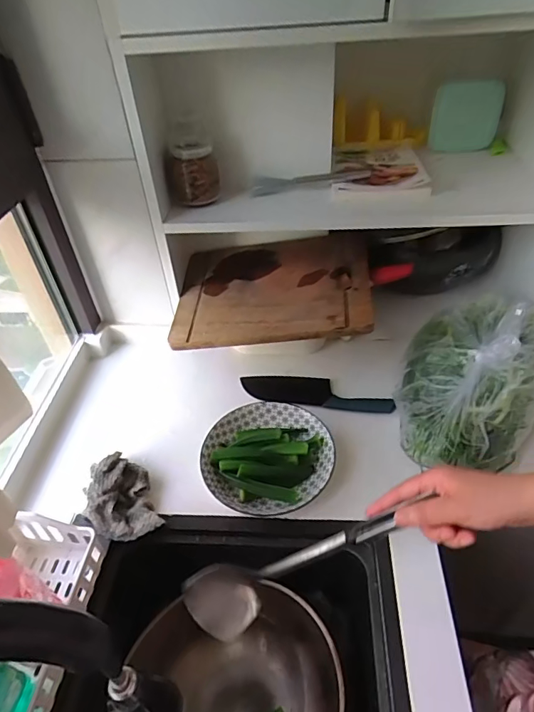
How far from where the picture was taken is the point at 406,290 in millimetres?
1058

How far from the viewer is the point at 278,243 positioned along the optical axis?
0.964 meters

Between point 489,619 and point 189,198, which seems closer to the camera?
point 189,198

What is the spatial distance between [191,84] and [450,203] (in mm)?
470

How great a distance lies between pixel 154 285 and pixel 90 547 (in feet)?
1.572

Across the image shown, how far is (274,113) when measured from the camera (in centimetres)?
72.9

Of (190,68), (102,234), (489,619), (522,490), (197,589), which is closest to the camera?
(522,490)

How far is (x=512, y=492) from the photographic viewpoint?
1.414ft

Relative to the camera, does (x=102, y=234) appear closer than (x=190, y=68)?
No

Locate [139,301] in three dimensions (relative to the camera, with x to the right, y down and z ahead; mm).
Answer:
(-253, -108, 906)

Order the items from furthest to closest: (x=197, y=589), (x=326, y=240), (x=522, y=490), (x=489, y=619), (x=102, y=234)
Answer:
1. (x=489, y=619)
2. (x=326, y=240)
3. (x=102, y=234)
4. (x=197, y=589)
5. (x=522, y=490)

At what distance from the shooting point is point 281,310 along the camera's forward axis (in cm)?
81.5

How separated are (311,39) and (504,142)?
654 mm

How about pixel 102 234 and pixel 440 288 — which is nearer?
pixel 102 234

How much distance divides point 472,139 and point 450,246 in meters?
0.264

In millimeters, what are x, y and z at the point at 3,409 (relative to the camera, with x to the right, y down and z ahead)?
(-295, 60, 514)

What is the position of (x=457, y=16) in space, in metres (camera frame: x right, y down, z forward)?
(0.237, -0.421, 0.569)

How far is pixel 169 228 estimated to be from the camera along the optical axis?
30.98 inches

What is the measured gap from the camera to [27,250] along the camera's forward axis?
79.9 cm

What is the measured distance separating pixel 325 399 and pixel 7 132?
648mm

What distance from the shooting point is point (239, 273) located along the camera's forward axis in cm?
90.3

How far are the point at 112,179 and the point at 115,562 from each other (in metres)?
0.579

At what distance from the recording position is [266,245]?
956 millimetres
